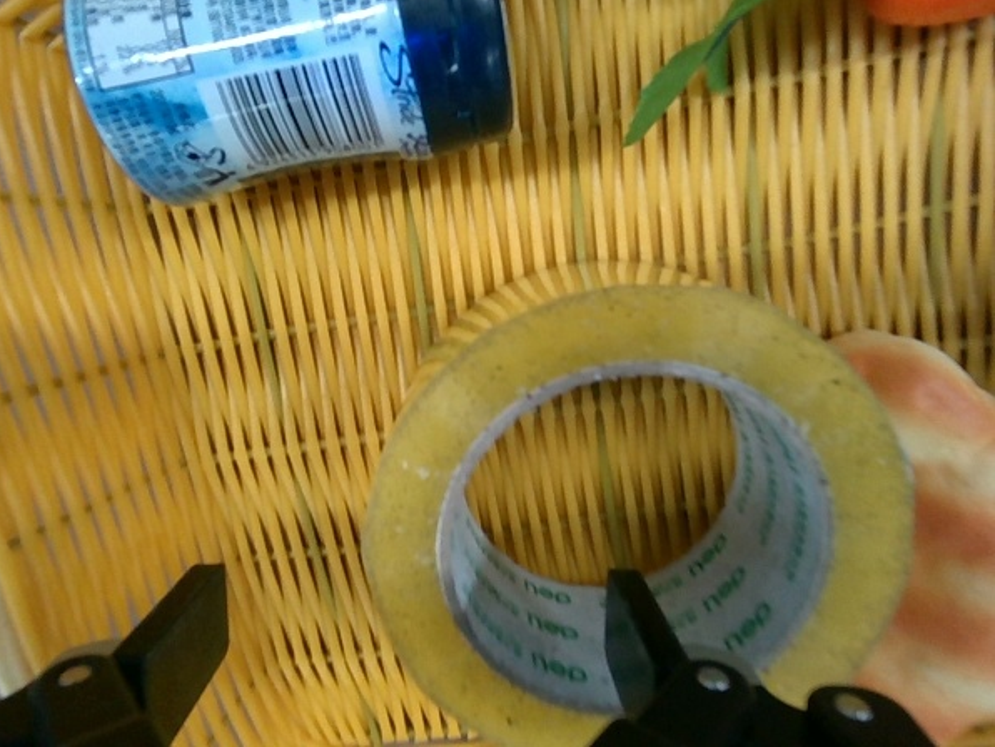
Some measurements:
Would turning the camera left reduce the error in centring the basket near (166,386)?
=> yes
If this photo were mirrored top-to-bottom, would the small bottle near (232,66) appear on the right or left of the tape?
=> left
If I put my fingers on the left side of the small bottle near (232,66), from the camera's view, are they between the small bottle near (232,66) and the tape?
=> no
